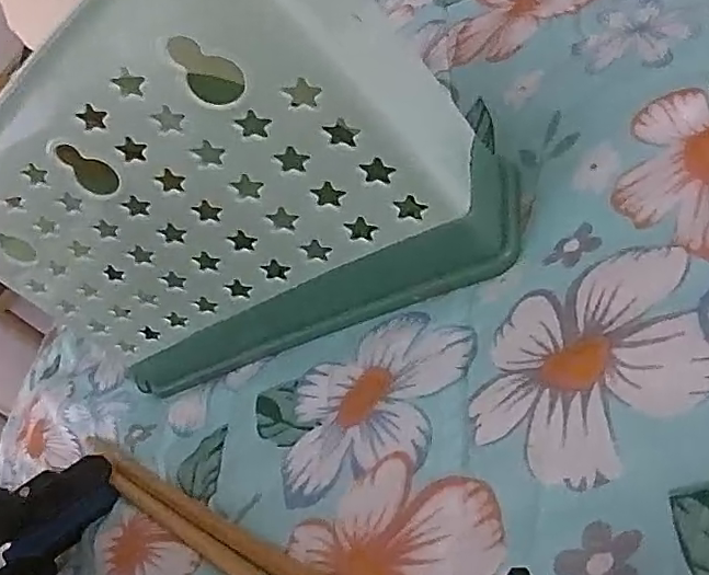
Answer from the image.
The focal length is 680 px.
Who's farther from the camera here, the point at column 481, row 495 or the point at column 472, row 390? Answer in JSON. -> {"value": "point at column 472, row 390"}
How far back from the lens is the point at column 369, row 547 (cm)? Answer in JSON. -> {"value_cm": 16.4}
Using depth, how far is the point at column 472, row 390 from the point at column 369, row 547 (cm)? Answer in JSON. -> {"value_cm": 5.0}
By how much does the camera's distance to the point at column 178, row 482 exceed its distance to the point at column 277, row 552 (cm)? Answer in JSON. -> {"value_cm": 5.8}
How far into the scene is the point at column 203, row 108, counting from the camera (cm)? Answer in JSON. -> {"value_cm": 18.3}
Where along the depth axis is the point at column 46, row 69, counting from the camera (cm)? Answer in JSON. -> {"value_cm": 17.4}
